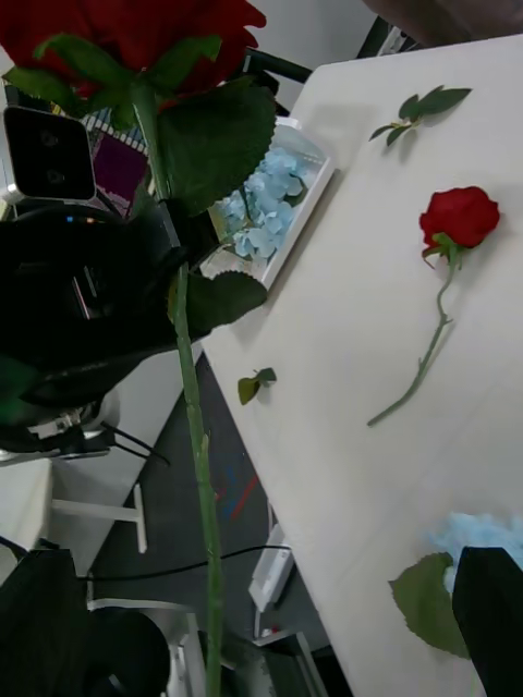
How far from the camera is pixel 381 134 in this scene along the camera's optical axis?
722 mm

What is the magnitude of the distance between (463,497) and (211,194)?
1.320 feet

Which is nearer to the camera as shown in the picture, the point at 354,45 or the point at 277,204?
the point at 277,204

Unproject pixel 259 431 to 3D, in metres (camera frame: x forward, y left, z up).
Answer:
(0.777, -0.007, -0.148)

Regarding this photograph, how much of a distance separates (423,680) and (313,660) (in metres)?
0.403

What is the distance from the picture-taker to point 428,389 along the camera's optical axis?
1.633 feet

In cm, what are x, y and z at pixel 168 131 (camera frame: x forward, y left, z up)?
(15.3, 3.2, 7.9)

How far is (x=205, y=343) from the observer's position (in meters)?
1.115

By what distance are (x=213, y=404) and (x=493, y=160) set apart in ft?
7.535

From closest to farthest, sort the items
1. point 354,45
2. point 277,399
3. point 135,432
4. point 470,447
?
point 470,447, point 277,399, point 354,45, point 135,432

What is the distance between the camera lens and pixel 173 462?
9.652ft

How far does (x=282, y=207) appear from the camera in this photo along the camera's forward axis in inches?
33.11

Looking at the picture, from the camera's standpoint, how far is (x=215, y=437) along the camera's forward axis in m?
2.522

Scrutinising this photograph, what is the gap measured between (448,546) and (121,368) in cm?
29.9

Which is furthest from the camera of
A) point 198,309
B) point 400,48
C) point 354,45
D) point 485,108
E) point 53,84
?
point 354,45

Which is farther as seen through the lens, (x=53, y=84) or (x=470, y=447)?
(x=470, y=447)

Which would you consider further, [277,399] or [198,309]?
[277,399]

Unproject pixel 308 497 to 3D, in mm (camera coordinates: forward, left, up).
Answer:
(617, -76, -213)

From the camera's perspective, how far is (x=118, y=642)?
0.484 meters

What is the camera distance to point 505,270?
458 mm

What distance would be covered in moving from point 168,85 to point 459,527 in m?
0.362

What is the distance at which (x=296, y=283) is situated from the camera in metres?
0.813

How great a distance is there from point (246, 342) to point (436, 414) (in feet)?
1.636
